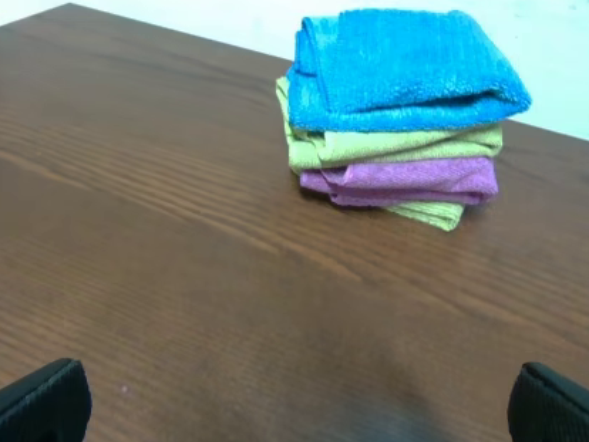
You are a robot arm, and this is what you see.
* **the pink-purple cloth at pixel (x=454, y=179) z-depth (centimeters):** 34.7
